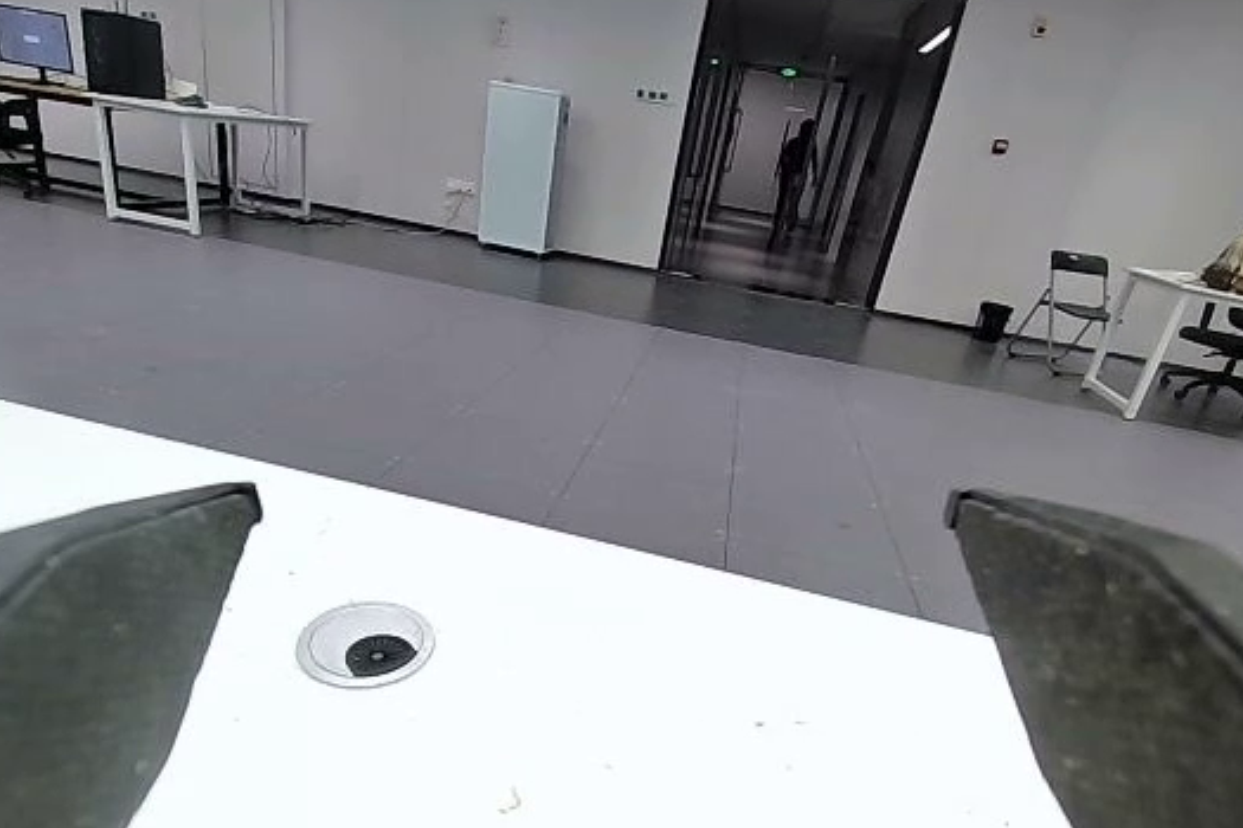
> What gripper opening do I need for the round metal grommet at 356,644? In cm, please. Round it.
6 cm, roughly.
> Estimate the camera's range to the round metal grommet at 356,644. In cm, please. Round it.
32 cm or so.
